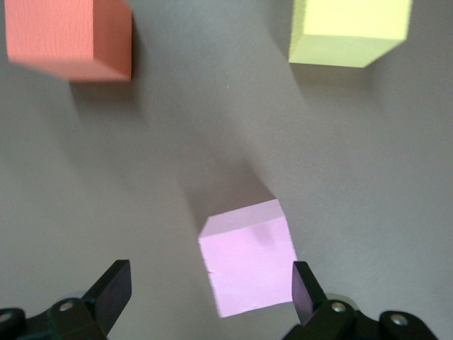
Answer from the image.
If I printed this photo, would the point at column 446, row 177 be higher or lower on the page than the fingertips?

Higher

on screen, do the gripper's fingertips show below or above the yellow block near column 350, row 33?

Below

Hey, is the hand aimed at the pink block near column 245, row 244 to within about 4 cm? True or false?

True

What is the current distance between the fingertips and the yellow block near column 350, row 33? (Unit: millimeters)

170

